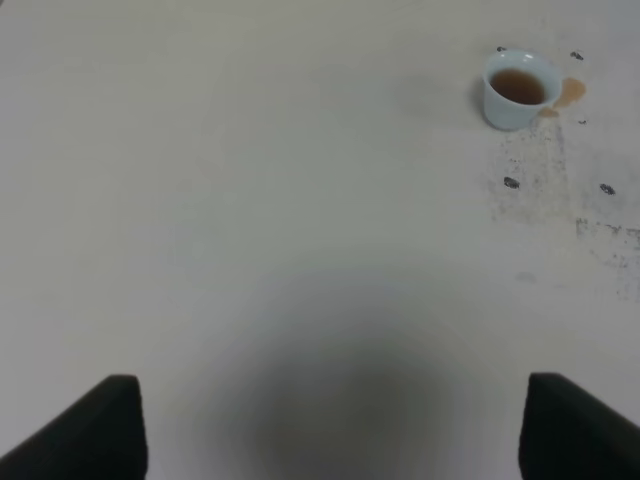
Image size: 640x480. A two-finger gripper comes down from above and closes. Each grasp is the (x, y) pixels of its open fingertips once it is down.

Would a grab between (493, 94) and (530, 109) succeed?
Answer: No

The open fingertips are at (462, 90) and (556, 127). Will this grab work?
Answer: Yes

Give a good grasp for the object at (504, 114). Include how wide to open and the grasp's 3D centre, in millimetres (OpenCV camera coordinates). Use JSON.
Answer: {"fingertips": [[463, 82], [561, 121]], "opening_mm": 81, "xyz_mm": [145, -111, 477]}

